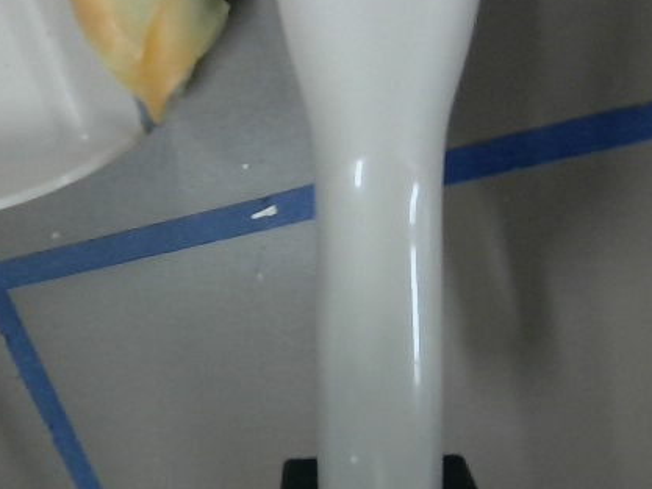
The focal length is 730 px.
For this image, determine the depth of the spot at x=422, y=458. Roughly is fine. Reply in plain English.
Relative to the camera, the spot at x=422, y=458 sits at a depth of 5 inches.

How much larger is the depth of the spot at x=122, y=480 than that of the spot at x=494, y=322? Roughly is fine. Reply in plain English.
The spot at x=122, y=480 is more remote from the camera than the spot at x=494, y=322 by 2 inches.

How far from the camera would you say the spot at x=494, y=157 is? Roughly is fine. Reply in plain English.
Seen from the camera, the spot at x=494, y=157 lies at a depth of 8 inches.

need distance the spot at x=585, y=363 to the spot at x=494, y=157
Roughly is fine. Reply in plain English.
Taking depth into account, the spot at x=585, y=363 and the spot at x=494, y=157 are 3 inches apart.

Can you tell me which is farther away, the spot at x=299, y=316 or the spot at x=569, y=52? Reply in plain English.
In terms of distance to the camera, between the spot at x=299, y=316 and the spot at x=569, y=52 the larger belongs to the spot at x=299, y=316.

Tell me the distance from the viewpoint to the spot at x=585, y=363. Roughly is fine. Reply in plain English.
The spot at x=585, y=363 has a depth from the camera of 8 inches.

